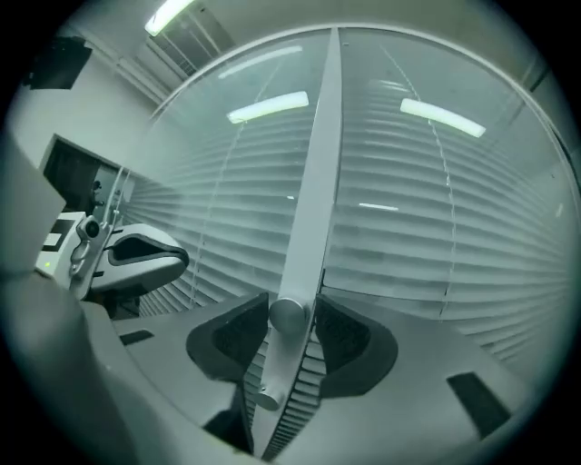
Q: Taking the point at 247,337 as the closer one, how much farther is the point at 360,211?
(A) 7.2 cm
(B) 11.5 cm
A: (B) 11.5 cm
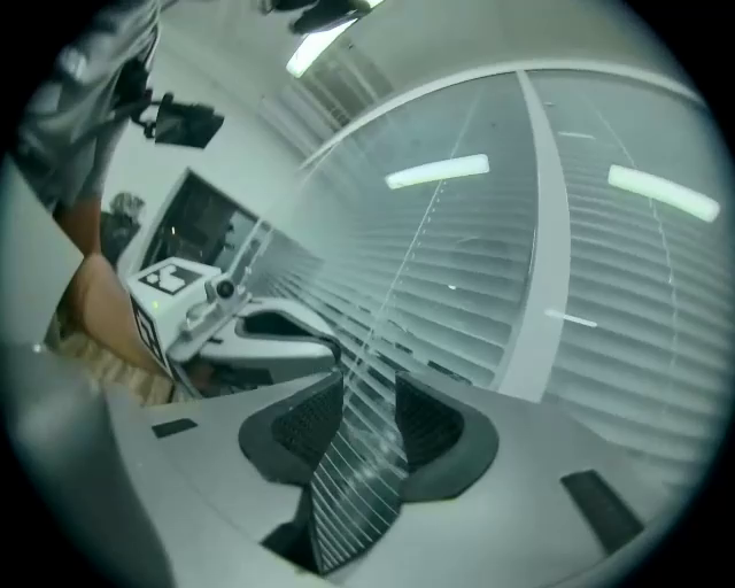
Q: Taking the point at 440,381 as the closer one, how much farther is the point at 230,162?
(A) 210.1 cm
(B) 401.4 cm
A: (A) 210.1 cm
